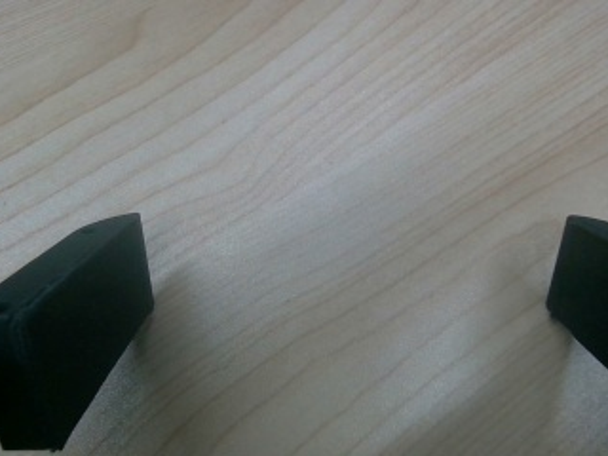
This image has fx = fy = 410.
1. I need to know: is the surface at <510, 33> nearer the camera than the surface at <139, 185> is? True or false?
false
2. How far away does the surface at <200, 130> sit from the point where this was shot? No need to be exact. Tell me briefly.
That's 0.14 m.
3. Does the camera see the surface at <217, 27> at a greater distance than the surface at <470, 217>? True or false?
true
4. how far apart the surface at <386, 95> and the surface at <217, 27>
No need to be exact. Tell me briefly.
~0.07 m
